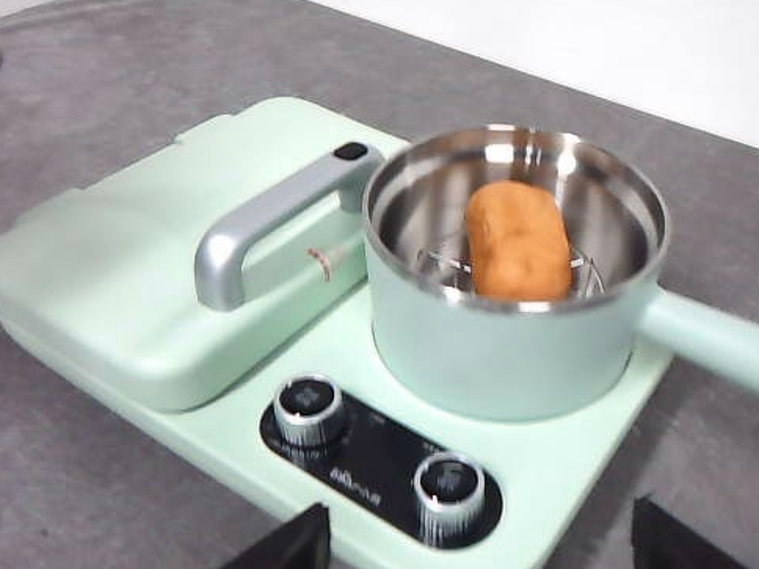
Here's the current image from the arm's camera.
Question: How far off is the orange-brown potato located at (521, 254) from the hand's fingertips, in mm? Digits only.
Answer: 241

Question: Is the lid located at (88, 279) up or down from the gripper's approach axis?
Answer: down

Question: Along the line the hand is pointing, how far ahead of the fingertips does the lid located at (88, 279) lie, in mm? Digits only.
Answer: 263

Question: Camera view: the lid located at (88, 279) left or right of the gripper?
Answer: left

